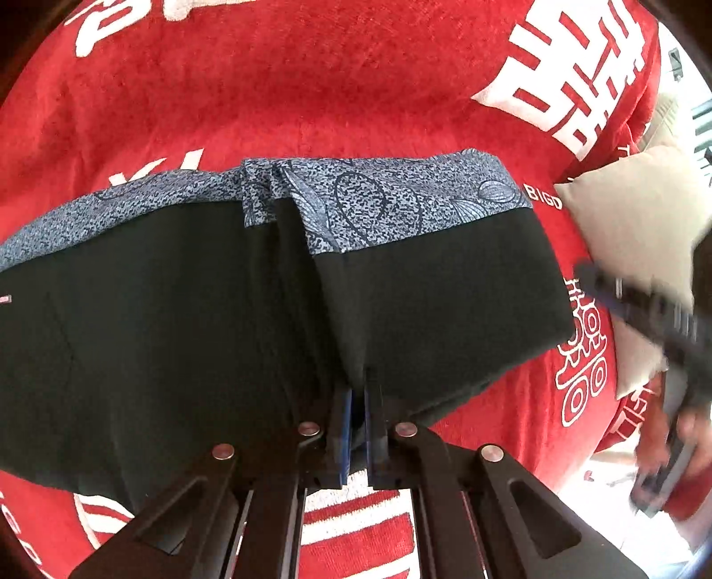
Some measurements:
The depth at the surface at (496, 303) is 13.8 cm.
Between the red blanket at (312, 89) and the surface at (361, 339), the one that comes first in depth is the surface at (361, 339).
Seen from the camera, the blue-grey patterned waistband at (378, 201) lies at a depth of 14.0 cm.
From the lens, the surface at (402, 176) is about 15.1 cm away.
In this photo, of the surface at (220, 309) and the surface at (572, 250), the more distant one is the surface at (572, 250).
The distance between the lens and the surface at (369, 115) is 20.3 cm.
The Euclidean distance from the red blanket at (312, 89) to the surface at (220, 309) measures 17.6 cm.
